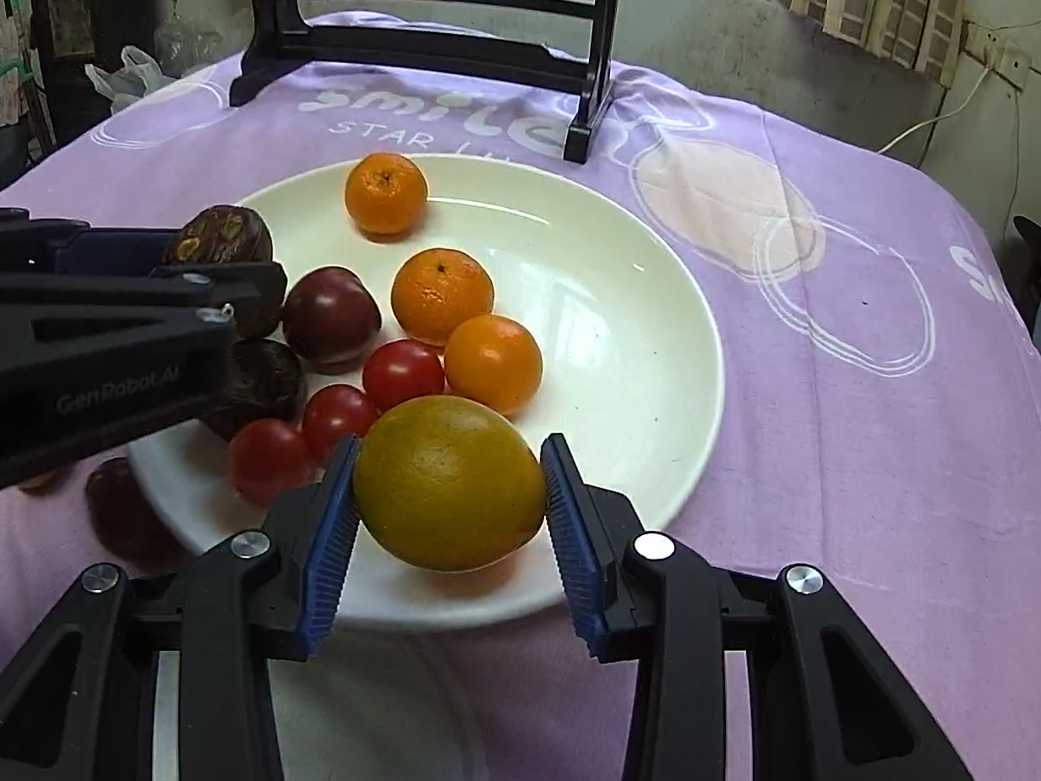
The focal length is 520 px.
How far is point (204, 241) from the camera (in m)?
0.152
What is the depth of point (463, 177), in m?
0.297
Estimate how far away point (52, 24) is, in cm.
113.8
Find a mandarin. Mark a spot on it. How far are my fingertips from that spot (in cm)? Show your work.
Where the fingertips would meet: pixel (458, 459), depth ≈ 12.9 cm
Mandarin: pixel (439, 286), depth ≈ 21.4 cm
Ahead = object depth - fingertip depth = 21.4 - 12.9 = 8.5 cm
Right of the fingertips ≈ -0.7 cm
Down from the fingertips ≈ -4.8 cm
Straight-line distance = sqrt(ahead^2 + right^2 + down^2) = sqrt(8.5^2 + (-0.7)^2 + (-4.8)^2) = 9.8 cm
